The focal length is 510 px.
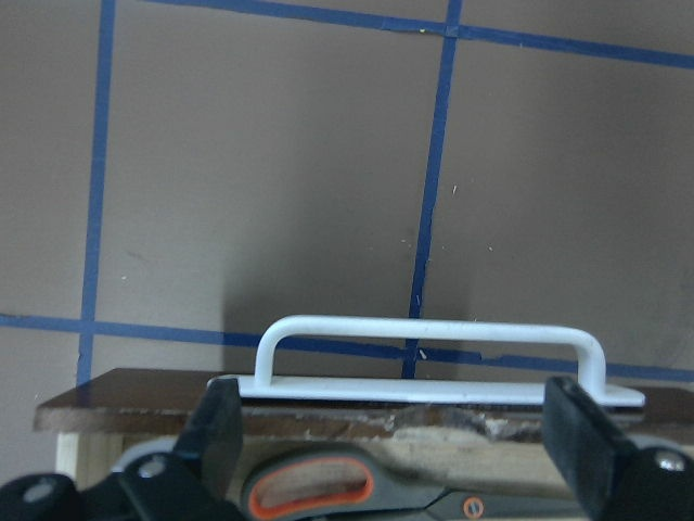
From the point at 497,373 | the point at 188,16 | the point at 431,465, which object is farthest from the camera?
the point at 497,373

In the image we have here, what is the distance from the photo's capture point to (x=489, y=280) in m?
0.383

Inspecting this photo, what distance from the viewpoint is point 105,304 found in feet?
1.208

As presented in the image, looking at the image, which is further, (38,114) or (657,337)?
(657,337)

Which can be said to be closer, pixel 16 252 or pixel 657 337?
pixel 16 252

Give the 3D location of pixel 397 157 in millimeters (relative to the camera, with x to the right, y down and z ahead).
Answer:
(30, -74, 371)

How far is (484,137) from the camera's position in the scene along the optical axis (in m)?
0.373

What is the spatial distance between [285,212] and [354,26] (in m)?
0.141

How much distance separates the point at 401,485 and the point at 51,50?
1.191ft

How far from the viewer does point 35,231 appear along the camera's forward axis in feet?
1.184

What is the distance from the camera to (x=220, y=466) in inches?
4.85

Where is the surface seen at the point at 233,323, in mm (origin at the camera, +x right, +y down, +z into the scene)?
(-90, 48, 375)

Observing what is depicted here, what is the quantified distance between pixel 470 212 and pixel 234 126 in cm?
18.2

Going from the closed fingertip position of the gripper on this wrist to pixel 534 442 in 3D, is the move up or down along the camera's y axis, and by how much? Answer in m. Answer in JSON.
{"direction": "down", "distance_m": 0.036}

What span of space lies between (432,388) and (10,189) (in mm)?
324

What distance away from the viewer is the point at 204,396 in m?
0.131

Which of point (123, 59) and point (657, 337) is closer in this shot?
point (123, 59)

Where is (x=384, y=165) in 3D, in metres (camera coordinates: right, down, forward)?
(0.021, -0.068, 0.371)

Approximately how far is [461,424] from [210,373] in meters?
0.132

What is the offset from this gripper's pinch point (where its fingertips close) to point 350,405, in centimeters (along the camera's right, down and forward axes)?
(-1.4, 2.4, 6.0)

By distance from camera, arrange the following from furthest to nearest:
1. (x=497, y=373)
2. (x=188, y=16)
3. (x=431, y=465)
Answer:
(x=497, y=373) → (x=188, y=16) → (x=431, y=465)

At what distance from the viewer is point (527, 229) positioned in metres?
0.381

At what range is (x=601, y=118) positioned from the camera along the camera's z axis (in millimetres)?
376

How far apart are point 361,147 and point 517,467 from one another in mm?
231

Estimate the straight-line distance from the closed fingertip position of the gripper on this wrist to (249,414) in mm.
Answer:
72

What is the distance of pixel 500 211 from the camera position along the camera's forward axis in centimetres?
37.8

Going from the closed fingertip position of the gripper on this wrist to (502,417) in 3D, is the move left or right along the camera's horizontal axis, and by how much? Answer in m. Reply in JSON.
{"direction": "right", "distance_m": 0.050}
